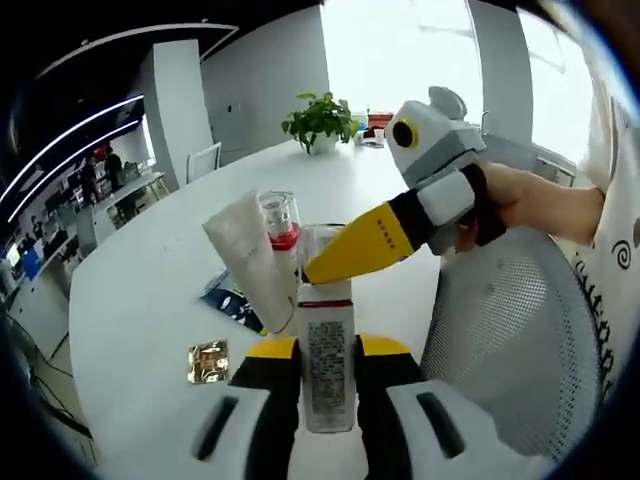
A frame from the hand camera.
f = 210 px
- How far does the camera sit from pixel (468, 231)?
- 135 millimetres
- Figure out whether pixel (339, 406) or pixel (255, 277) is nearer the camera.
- pixel (339, 406)
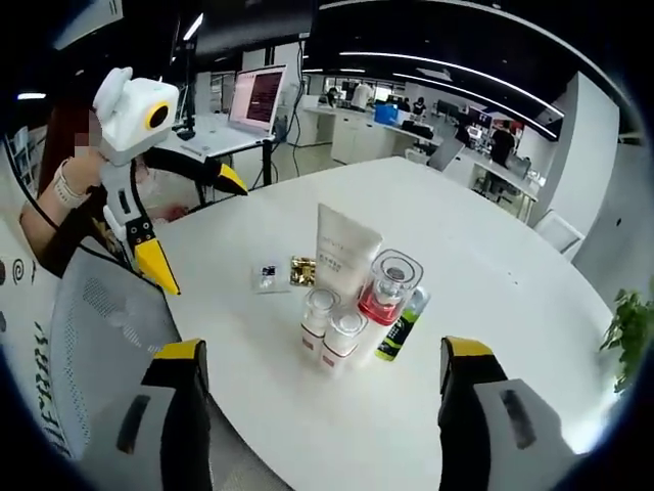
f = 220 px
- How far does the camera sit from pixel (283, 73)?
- 467 millimetres
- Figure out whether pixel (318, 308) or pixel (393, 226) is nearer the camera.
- pixel (318, 308)
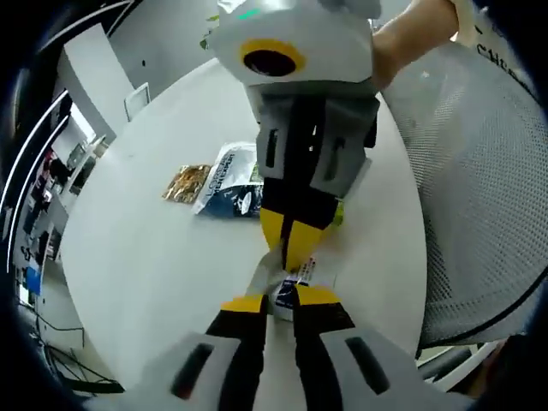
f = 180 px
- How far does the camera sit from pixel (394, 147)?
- 176 millimetres
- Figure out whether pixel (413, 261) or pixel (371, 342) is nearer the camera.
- pixel (371, 342)
